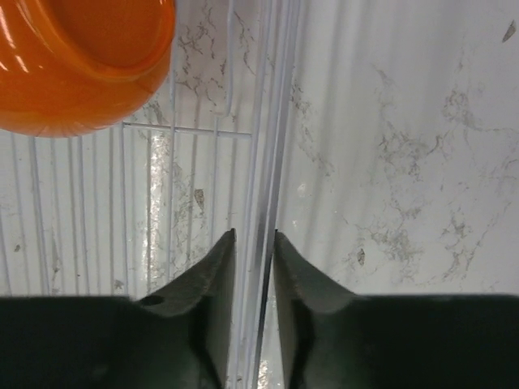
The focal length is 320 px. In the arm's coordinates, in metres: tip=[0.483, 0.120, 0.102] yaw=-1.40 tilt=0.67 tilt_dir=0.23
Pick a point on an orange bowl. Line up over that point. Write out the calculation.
Orange bowl: at (83, 61)
Spot straight below the gripper: (260, 201)
Gap right in the image ≈ -0.058 m
Gap up in the image ≈ 0.075 m
Image right, in the arm's axes = (cos(yaw), sin(yaw)) = (cos(-1.40), sin(-1.40)) = (0.170, -0.985)
Image up, in the arm's axes = (-sin(yaw), cos(yaw)) = (0.985, 0.170)
Move = gap right × image right + gap up × image up = -0.058 × (0.170, -0.985) + 0.075 × (0.985, 0.170) = (0.064, 0.070) m
New position = tip + move = (0.483, 0.120) + (0.064, 0.070) = (0.547, 0.190) m
Length of the move = √(0.064² + 0.070²) = 0.095 m
Lined up before the move (within 0.02 m)? 0.095 ≥ 0.02, so no
